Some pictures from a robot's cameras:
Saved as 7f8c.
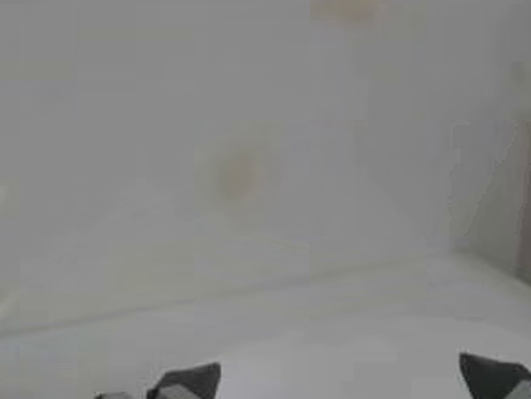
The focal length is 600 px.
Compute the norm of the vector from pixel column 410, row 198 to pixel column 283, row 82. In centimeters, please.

21.0cm

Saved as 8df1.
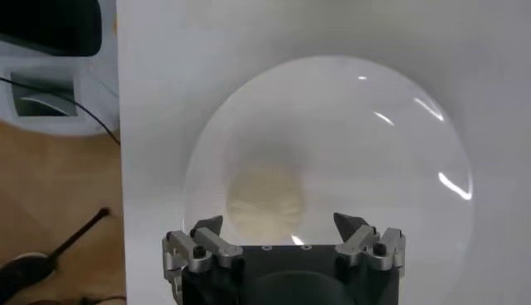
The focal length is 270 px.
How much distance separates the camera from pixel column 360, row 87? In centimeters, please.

29.1cm

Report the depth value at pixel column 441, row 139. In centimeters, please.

29.5cm

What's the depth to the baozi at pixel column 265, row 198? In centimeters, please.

30.1cm

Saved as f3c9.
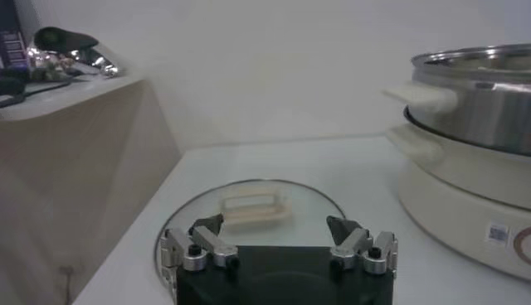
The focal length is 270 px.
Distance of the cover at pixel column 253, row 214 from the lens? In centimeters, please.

39.2cm

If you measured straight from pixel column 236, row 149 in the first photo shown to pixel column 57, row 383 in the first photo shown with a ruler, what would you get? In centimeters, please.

30.8cm

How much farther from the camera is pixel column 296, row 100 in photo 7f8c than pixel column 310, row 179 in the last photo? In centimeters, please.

16.1cm

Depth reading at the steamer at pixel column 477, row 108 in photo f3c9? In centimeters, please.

26.7cm

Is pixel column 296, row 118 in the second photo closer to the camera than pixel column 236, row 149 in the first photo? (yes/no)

yes

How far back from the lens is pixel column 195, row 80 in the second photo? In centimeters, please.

30.0cm

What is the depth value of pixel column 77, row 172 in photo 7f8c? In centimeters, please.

66.9cm

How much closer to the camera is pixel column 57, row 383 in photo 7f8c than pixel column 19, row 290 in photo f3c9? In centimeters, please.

44.8cm

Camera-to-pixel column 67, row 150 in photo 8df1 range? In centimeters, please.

101.3cm

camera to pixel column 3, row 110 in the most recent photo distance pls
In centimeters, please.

35.5cm

